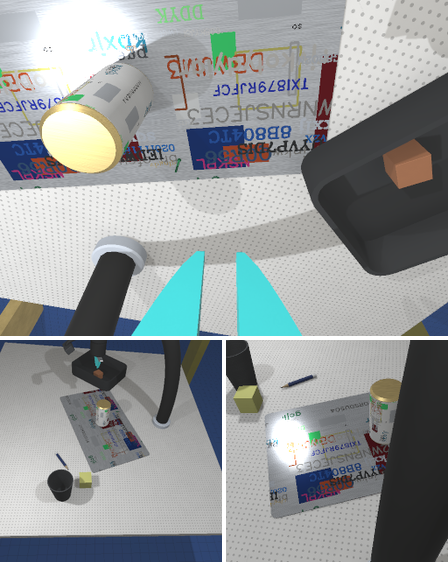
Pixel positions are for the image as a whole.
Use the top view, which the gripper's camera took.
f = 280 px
<question>dist the bin at (x=370, y=192) to the cube at (x=409, y=164)? In cm, please. Number only.</question>
<answer>8.4</answer>
<question>Looking at this photo, would you say the bin at (x=370, y=192) is nearer to the camera than the can at (x=97, y=119)? Yes or no?</question>
<answer>No.</answer>
<question>Do you think the spot at (x=0, y=254) or the cube at (x=409, y=164) is closer to the camera?</question>
<answer>cube at (x=409, y=164)</answer>
